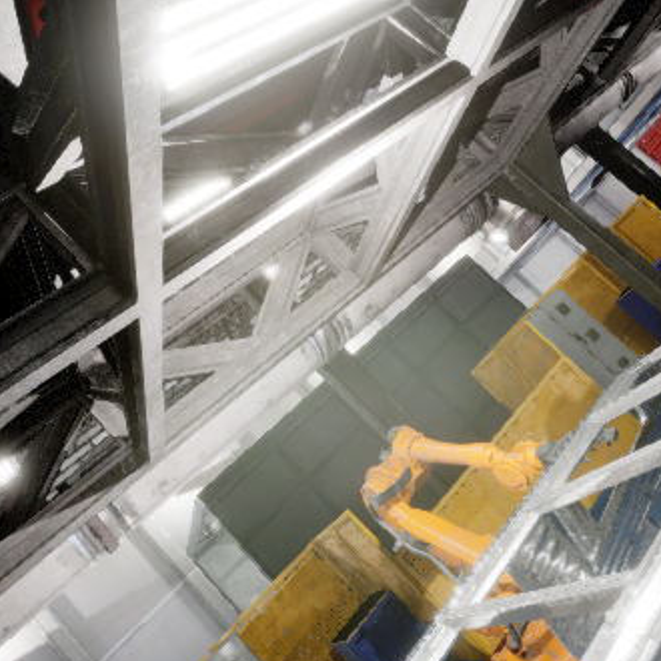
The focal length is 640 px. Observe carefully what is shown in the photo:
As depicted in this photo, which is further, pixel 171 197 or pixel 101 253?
pixel 171 197

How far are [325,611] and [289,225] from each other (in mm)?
6195

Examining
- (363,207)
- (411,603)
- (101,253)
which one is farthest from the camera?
(411,603)

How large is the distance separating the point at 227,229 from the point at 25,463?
7.36 feet

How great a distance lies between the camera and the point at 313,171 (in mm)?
2654

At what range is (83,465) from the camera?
21783 millimetres

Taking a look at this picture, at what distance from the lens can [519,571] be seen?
2.83 metres

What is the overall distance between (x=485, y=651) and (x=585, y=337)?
599 cm

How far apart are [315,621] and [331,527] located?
154cm

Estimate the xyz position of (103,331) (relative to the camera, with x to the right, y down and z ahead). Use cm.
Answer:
(-75, 0, 213)

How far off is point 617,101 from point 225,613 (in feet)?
65.3

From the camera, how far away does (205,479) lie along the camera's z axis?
77.3 ft

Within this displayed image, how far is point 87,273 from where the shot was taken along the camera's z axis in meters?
2.18

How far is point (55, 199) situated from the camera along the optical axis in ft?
7.63

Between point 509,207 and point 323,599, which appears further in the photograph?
point 323,599

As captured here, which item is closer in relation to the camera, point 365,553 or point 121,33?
point 121,33

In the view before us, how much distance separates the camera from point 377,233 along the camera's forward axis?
14.5 feet

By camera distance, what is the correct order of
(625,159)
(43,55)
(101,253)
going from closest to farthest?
(43,55), (101,253), (625,159)

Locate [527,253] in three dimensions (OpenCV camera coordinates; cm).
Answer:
(934, -366, 2995)

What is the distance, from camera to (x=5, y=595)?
3578 millimetres

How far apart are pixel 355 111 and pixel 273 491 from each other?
12250 mm

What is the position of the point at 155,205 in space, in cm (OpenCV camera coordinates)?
(-49, -35, 180)

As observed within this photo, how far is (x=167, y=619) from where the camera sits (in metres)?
21.3
